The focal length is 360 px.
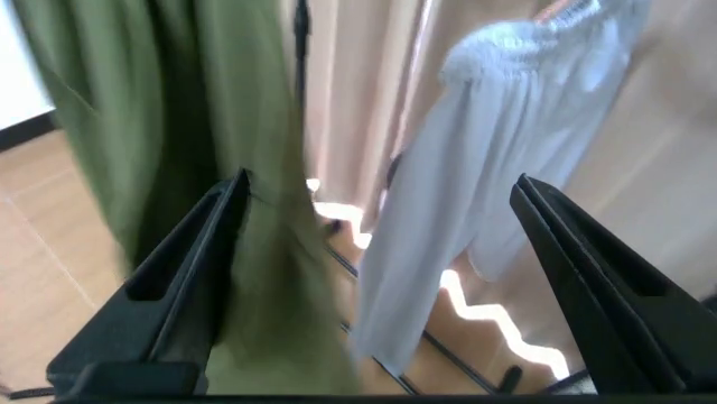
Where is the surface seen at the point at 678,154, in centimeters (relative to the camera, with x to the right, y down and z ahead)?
(53.8, -8.7, 60.9)

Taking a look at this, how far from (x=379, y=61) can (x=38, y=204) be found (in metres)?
1.458

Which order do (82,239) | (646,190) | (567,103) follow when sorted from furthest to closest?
(82,239), (646,190), (567,103)

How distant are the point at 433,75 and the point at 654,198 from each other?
1.575 ft

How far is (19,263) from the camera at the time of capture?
1.274m

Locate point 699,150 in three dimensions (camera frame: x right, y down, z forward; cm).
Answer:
(55.3, -8.9, 58.8)

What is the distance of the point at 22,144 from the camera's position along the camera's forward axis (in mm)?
1583

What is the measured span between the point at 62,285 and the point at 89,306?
0.480 ft

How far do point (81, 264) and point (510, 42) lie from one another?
1501 mm

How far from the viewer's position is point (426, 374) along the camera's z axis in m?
1.019

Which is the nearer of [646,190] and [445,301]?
[646,190]

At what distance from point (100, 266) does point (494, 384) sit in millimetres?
1334

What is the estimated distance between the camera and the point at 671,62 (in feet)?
1.755

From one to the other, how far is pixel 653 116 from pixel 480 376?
0.768 metres

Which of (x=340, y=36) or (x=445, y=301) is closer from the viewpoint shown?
(x=340, y=36)

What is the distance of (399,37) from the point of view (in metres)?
0.776

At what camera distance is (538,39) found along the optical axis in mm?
333

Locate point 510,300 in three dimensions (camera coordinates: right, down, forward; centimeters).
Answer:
(46.3, 28.4, 110.5)

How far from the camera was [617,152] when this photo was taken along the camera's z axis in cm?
66.4

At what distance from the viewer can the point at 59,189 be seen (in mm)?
1455

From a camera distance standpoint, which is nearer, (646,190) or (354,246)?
(646,190)

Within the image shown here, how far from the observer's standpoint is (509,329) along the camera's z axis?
110.0 centimetres

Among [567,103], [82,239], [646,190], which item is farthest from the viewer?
[82,239]
